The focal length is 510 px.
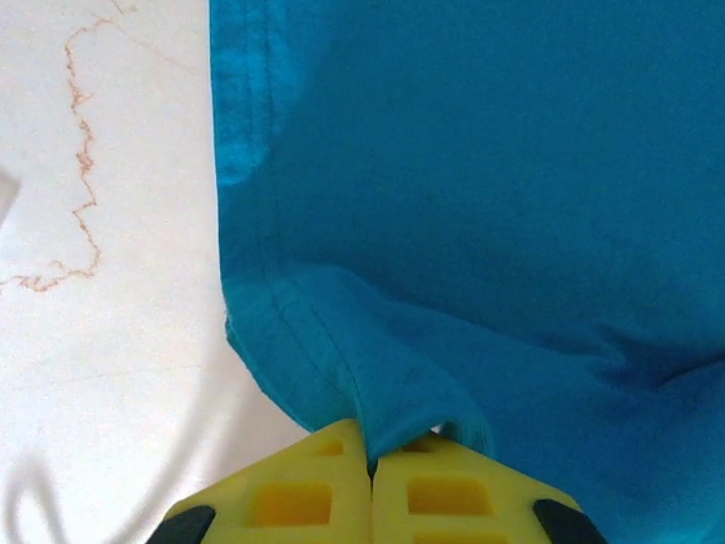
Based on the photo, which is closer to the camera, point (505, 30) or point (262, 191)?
point (505, 30)

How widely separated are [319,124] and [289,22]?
33mm

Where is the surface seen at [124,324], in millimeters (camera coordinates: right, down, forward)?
(-95, 21, 205)

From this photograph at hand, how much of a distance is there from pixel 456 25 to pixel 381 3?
24mm

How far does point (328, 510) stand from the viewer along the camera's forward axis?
7.2cm

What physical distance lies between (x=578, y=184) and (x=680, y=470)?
0.305ft

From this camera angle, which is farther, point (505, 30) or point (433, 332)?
point (433, 332)

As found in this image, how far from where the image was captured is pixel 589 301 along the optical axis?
17.2 centimetres

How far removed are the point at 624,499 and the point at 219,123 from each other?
0.174 meters

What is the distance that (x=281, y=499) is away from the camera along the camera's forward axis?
73 millimetres

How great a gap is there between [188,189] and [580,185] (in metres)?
0.136

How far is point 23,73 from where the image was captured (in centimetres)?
18.4

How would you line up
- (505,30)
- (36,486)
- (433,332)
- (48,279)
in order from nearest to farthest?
1. (505,30)
2. (433,332)
3. (48,279)
4. (36,486)

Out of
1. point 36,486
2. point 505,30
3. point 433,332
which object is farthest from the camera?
point 36,486

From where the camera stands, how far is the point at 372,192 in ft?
0.564

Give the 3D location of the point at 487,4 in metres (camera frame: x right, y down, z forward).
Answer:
(0.038, -0.081, 0.151)

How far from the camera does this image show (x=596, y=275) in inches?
6.68

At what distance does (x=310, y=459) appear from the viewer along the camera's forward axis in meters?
0.077

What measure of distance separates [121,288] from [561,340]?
0.167 m

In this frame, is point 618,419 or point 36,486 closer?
point 618,419

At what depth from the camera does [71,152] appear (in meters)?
0.189

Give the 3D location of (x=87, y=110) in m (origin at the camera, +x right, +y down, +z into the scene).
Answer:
(-0.100, -0.059, 0.184)

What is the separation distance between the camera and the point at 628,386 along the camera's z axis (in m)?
0.175
